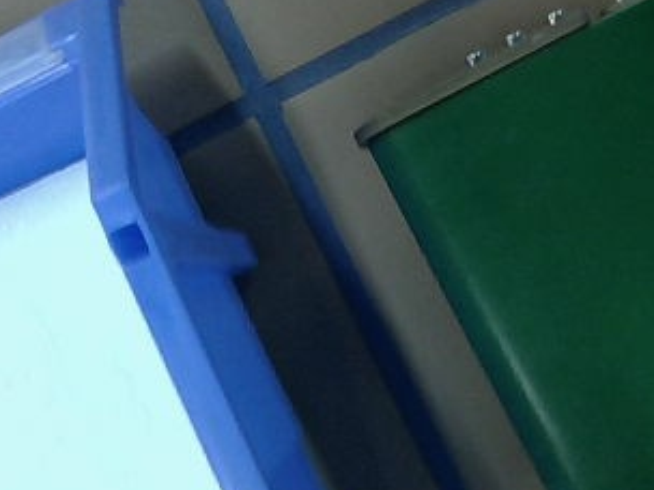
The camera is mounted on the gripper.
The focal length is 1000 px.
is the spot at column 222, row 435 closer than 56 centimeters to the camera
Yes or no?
Yes

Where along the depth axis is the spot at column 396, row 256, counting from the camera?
Approximately 39.4 centimeters

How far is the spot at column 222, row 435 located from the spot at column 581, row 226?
Approximately 13.4 centimeters

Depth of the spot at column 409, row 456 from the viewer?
Approximately 39.0 centimeters

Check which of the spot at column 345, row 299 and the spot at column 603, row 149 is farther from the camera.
The spot at column 345, row 299

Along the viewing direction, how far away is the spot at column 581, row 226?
Approximately 31.7 centimeters

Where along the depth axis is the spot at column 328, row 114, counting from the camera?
Approximately 39.9 centimeters

